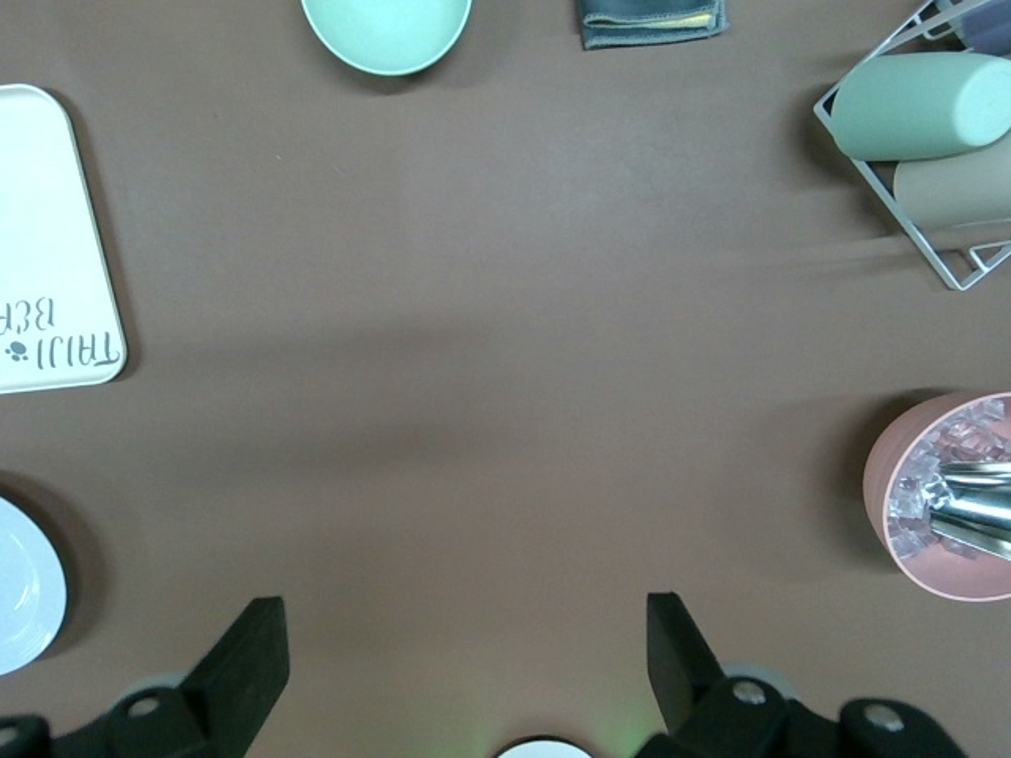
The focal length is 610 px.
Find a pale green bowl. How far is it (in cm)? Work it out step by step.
Pixel: (387, 38)
Edges: (319, 37), (457, 37)
Span in pixels = 457 - 319 = 138 px
Physical span ≈ 11.0 cm
Depth = focal length × physical span / span in pixels = 610 × 11.0 / 138 = 48.6 cm
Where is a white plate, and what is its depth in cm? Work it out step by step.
Pixel: (60, 335)
Edges: (63, 111), (63, 386)
Span in pixels = 386 - 111 = 275 px
Physical span ≈ 25.1 cm
Depth = focal length × physical span / span in pixels = 610 × 25.1 / 275 = 55.7 cm
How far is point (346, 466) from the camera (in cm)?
61.2
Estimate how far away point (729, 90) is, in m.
0.538
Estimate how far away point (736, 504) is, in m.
0.625
